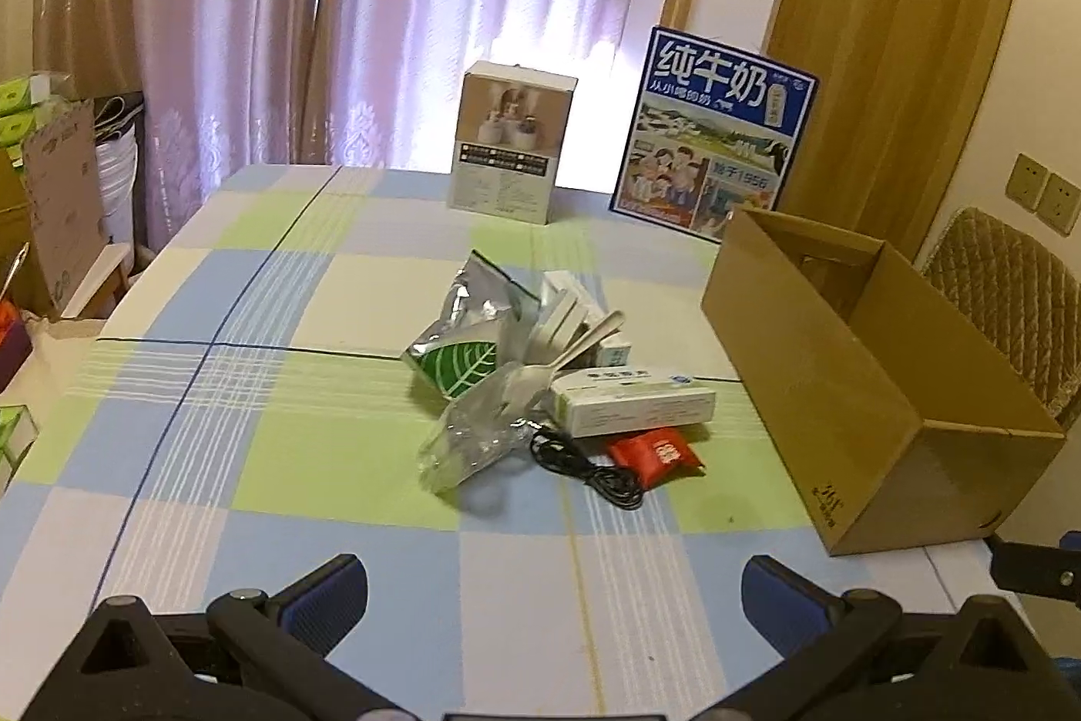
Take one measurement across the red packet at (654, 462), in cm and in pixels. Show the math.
Real span: about 3.8 cm
Edges: (645, 433), (662, 483)
Apparent span = sqrt((662 - 645)^2 + (483 - 433)^2) = 53 px
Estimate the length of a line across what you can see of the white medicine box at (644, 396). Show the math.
Real span: about 12.6 cm
Edges: (548, 408), (711, 388)
Apparent span = sqrt((711 - 548)^2 + (408 - 388)^2) = 164 px
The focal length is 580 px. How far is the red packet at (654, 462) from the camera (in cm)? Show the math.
Depth = focal length * real span / apparent span = 580 * 3.8 / 53 = 41.6 cm
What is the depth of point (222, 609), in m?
0.083
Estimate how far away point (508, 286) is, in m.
0.494
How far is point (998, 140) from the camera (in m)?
0.739
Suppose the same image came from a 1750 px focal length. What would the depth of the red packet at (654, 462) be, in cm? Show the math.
Depth = focal length * real span / apparent span = 1750 * 3.8 / 53 = 125.5 cm
